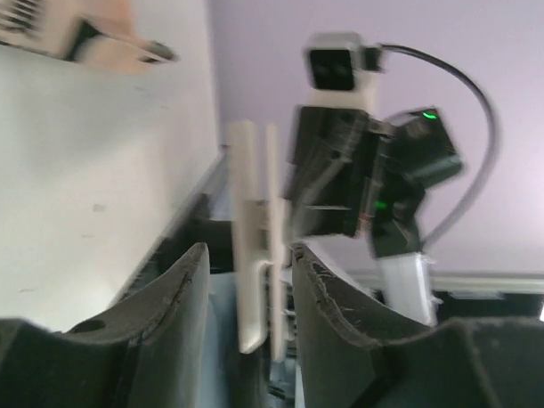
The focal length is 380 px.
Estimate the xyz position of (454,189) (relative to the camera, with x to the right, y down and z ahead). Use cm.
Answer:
(36.0, -2.9, 77.2)

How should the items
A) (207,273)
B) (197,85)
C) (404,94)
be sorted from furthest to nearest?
(404,94) → (197,85) → (207,273)

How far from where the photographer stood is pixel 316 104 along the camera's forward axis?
1.064 feet

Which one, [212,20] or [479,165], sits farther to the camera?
[479,165]

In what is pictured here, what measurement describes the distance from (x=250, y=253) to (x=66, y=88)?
163mm

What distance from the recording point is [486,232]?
2.647 feet

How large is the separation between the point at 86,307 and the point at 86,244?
4.6 cm

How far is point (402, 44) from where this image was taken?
0.667 meters

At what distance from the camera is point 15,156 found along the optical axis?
0.660 ft

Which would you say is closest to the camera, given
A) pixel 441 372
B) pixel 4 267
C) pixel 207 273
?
pixel 441 372

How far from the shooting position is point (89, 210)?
275 mm

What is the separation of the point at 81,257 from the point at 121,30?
0.191m

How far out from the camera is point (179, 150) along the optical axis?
469 mm

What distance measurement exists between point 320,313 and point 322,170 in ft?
0.681

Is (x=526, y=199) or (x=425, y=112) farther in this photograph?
(x=526, y=199)

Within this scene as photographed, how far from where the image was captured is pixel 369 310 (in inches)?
3.28

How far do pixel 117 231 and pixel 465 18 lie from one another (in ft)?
2.120

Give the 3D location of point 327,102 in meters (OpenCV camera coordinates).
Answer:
(0.045, -0.084, 0.321)

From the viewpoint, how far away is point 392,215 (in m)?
0.395

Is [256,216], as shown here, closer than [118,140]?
Yes

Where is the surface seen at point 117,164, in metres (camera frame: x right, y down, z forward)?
(-0.130, -0.033, 0.314)

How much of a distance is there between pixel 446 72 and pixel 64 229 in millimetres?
668

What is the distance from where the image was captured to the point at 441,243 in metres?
0.827
